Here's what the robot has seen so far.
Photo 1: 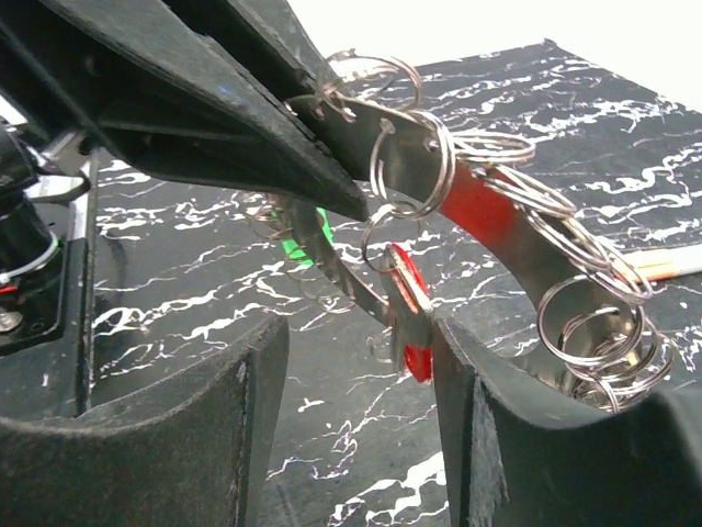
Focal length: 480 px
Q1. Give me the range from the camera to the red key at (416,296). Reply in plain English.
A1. About 12.3 cm.

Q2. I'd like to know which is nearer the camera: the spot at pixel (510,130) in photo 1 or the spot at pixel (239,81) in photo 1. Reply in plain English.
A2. The spot at pixel (239,81) in photo 1 is closer.

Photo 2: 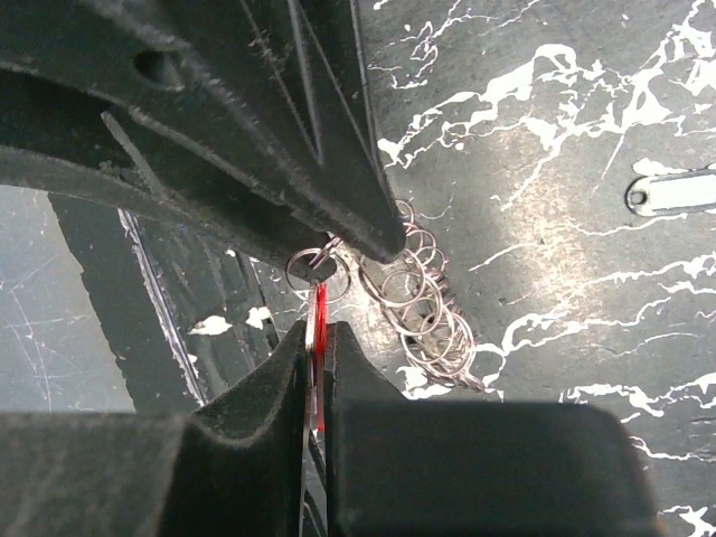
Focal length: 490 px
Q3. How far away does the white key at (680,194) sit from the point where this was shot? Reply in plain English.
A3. About 25.7 cm.

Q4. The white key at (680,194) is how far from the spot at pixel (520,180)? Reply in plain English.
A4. Just about 8.1 cm.

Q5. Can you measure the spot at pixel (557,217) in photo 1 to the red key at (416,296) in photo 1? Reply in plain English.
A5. Close to 4.2 cm.

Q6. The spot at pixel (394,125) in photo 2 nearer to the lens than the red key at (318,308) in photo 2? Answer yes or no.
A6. no

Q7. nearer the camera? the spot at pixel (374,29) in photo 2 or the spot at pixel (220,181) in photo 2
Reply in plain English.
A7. The spot at pixel (220,181) in photo 2 is closer.

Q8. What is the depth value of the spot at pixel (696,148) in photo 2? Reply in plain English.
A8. That's 25.5 cm.

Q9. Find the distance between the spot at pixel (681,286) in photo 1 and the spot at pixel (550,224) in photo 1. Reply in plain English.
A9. Estimated: 33.4 cm.

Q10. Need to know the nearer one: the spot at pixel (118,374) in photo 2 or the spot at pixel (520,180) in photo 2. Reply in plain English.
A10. The spot at pixel (520,180) in photo 2, it seems.

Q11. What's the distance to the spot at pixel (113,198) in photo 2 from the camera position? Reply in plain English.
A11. That's 11.5 cm.

